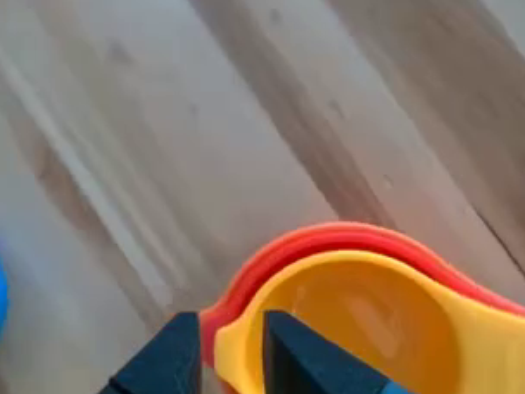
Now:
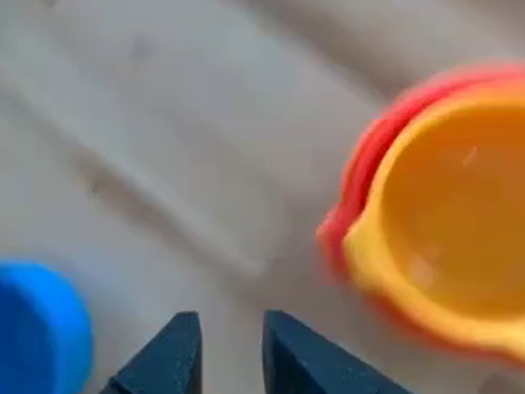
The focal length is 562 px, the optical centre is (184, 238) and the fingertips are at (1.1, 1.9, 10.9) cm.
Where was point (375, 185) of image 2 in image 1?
[259, 296]
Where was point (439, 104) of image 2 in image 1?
[343, 251]
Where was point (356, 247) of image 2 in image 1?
[222, 344]
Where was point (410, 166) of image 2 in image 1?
[299, 285]
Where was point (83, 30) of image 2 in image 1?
[69, 16]
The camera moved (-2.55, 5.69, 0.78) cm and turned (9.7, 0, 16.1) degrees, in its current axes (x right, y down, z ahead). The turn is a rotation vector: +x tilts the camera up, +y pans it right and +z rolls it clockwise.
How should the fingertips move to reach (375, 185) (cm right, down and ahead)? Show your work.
Same point in image 1: (259, 296)
Lens distortion: small
With the camera's turn undone = (259, 296) rotated by (-9.7, 0, -16.1) degrees = (288, 369)
Disparity in y = 369 - 185 = 184 px
Pixels from centre = 369 - 238 = 131 px
Depth = (focal length * move down - pixels from centre * move ahead) / disparity = (562 * 5.69 - 131 * 0.78) / 184 = (3197.78 - 102.18) / 184 = 3095.6 / 184 = 16.8 cm
Right of the camera = (x - centre x) * depth / focal length = (375 - 184) * 16.8 / 562 = 5.7 cm
Down from the camera = (y - centre y) * depth / focal length = (185 - 238) * 16.8 / 562 = -1.6 cm
From the fingertips = (right, down, depth) - fingertips = (5.7, -1.6, 16.8) - (1.1, 1.9, 10.9) = (4.6, -3.5, 5.9) cm
Is that point where the fingertips would close? no
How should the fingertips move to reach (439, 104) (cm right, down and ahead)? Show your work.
Same point in image 1: (343, 251)
Lens distortion: small
With the camera's turn undone = (343, 251) rotated by (-9.7, 0, -16.1) degrees = (356, 301)
Disparity in y = 301 - 104 = 197 px
Pixels from centre = 301 - 238 = 63 px
Depth = (focal length * move down - pixels from centre * move ahead) / disparity = (562 * 5.69 - 63 * 0.78) / 197 = (3197.78 - 49.14) / 197 = 3148.64 / 197 = 16.0 cm
Right of the camera = (x - centre x) * depth / focal length = (439 - 184) * 16.0 / 562 = 7.3 cm
Down from the camera = (y - centre y) * depth / focal length = (104 - 238) * 16.0 / 562 = -3.8 cm
From the fingertips = (right, down, depth) - fingertips = (7.3, -3.8, 16.0) - (1.1, 1.9, 10.9) = (6.2, -5.7, 5.1) cm
Is that point where the fingertips would close? no
